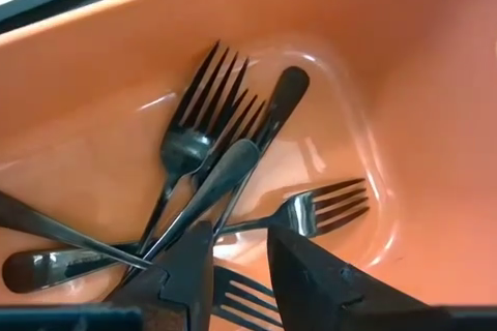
**In image coordinates, must the tines @ (x=239, y=297) move up or down to reach the handle @ (x=234, y=158)?
A) up
B) down**
A

**After the gripper moves 20 mm in its pointing direction, are the fingertips beyond the point level with the tines @ (x=239, y=297)?
A) Yes
B) No**
B

